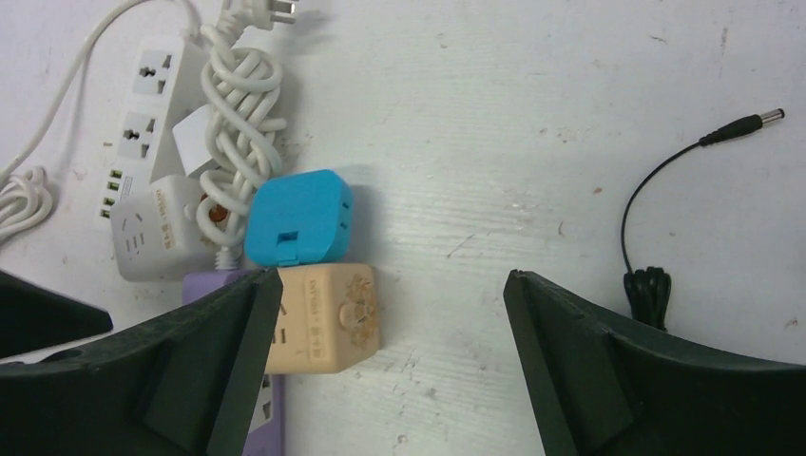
The small adapter at (163,249) would fall on which page of a book spread, right or left, if the image is printed as-is? left
Would a robot be mistaken if it reported that the beige cube plug adapter at (326,332) appears left of the small adapter at (163,249) in the camera image? yes
